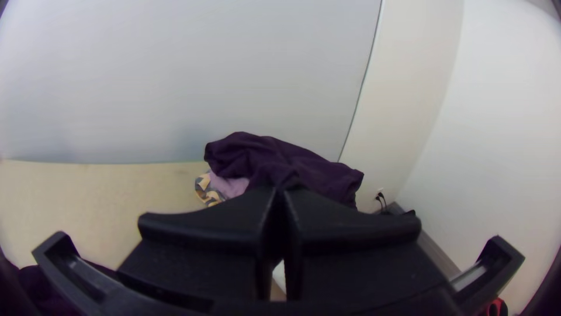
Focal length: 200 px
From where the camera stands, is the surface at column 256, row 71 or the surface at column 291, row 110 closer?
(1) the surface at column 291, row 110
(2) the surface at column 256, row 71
(2) the surface at column 256, row 71
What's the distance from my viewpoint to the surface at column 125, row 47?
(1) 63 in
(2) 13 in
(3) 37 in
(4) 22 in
(2) 13 in
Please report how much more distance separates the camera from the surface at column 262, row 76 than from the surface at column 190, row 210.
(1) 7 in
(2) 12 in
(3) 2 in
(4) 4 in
(1) 7 in
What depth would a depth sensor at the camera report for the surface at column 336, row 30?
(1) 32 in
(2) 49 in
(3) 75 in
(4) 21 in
(4) 21 in
